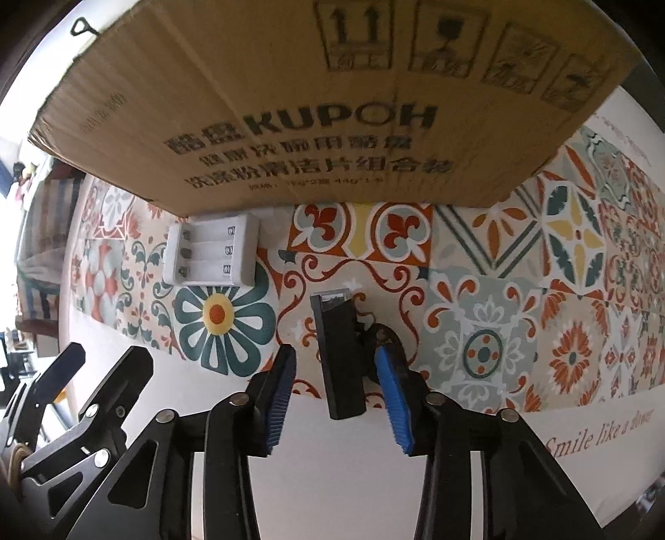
the surface at (229, 483) depth estimate: 4.2 centimetres
the surface at (437, 301) observed depth: 15.0 centimetres
the surface at (381, 74) camera range: 5.1 centimetres
spatial distance the surface at (543, 285) to the surface at (229, 483): 20.3 centimetres
lens-to-surface at (436, 338) distance: 14.9 centimetres
the surface at (543, 285) range from camera: 14.0 centimetres
